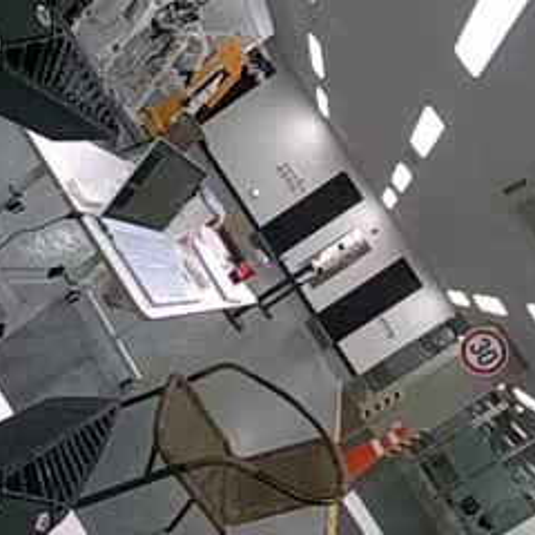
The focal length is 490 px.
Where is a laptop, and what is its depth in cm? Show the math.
Location: (161, 183)
Edges: (150, 302), (153, 146)
Span in pixels = √((153 - 150)² + (302 - 146)²) = 156 px
Real span ≈ 36.0 cm
Depth = focal length × real span / span in pixels = 490 × 36.0 / 156 = 113.1 cm
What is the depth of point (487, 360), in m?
4.547
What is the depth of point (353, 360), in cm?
990.5
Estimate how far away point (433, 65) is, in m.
4.110
